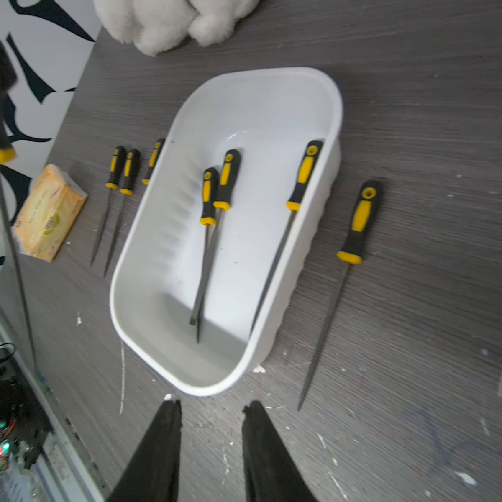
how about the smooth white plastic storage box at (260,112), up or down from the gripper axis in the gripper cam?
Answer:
up
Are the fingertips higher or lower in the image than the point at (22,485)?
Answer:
Higher
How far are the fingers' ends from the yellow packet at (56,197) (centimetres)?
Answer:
44.8
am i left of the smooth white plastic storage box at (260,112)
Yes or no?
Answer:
Yes
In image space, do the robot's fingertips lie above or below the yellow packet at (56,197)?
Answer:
Below
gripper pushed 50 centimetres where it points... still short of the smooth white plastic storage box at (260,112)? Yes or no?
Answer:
No
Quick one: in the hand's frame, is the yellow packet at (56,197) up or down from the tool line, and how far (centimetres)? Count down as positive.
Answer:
3.7
